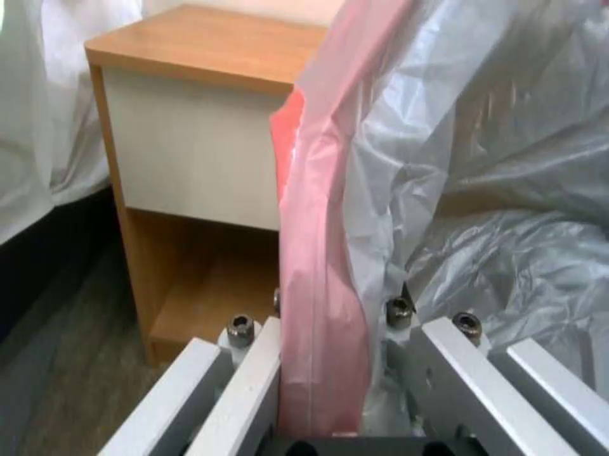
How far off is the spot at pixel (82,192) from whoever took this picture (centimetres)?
The camera sees the spot at pixel (82,192) at a depth of 42.3 cm.
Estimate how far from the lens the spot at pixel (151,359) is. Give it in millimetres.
Relative to the camera, the spot at pixel (151,359) sits at a depth of 566 mm.
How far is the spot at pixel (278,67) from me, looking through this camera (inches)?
The spot at pixel (278,67) appears at a camera distance of 14.8 in.
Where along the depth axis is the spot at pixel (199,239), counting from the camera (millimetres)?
The estimated depth of the spot at pixel (199,239) from the camera is 719 mm.
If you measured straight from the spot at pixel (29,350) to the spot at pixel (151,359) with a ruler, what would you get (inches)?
A straight line from the spot at pixel (29,350) to the spot at pixel (151,359) would be 7.3 in long.
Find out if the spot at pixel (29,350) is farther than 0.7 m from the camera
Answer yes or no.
no
